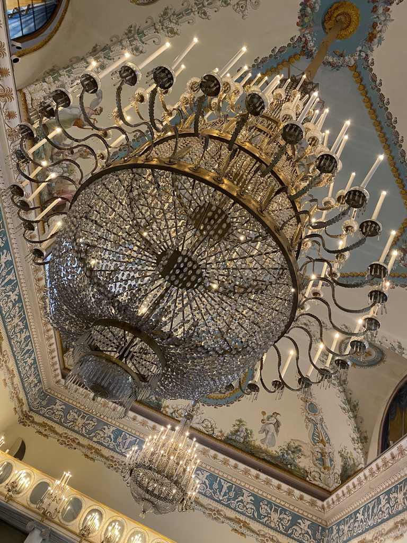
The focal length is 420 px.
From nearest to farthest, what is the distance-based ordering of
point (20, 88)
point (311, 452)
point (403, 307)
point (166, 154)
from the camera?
point (166, 154)
point (20, 88)
point (403, 307)
point (311, 452)

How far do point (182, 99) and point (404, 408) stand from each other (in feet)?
16.5

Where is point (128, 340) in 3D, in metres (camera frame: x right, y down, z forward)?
(-0.43, 0.40, 2.42)

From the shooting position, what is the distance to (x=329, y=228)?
211 inches

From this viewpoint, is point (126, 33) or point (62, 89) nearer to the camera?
point (62, 89)

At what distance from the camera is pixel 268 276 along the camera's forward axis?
2381mm

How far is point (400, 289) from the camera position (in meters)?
5.23

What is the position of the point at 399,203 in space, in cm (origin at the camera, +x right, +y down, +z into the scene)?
(230, -79, 491)

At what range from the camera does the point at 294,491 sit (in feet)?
22.9

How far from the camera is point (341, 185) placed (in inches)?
206

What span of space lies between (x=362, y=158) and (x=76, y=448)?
19.8 ft

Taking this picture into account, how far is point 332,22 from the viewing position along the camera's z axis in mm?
4426

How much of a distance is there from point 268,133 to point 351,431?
5.39 m

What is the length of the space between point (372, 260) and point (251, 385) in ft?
9.92

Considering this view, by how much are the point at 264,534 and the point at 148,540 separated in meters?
2.06

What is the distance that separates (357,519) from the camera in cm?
583

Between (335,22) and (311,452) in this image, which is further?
(311,452)

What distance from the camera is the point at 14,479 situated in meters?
5.59

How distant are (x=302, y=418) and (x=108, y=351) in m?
5.71

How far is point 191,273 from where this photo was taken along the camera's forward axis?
234 cm

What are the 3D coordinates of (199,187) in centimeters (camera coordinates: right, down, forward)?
(-2, -46, 229)

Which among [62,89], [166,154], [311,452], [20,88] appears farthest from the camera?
[311,452]

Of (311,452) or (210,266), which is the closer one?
(210,266)
